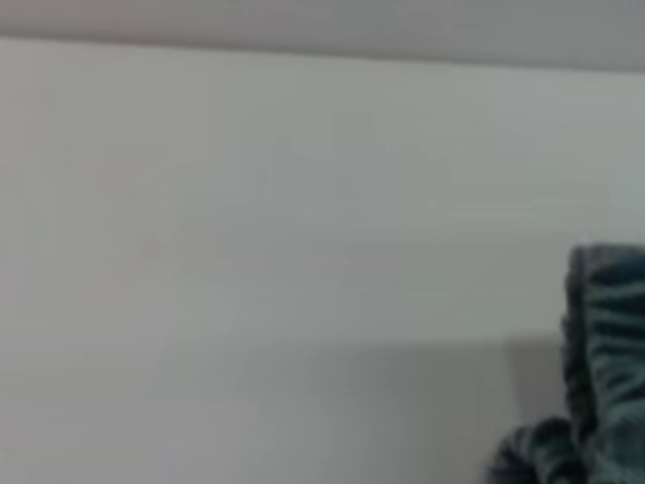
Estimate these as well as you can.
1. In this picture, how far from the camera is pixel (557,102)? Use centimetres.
35.3 cm
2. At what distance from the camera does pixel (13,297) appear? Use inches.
11.6 in
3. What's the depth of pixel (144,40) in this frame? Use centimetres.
35.5 cm
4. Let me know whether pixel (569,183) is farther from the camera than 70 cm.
no
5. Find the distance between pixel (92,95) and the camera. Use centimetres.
34.0 cm
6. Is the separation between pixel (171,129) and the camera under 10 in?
no
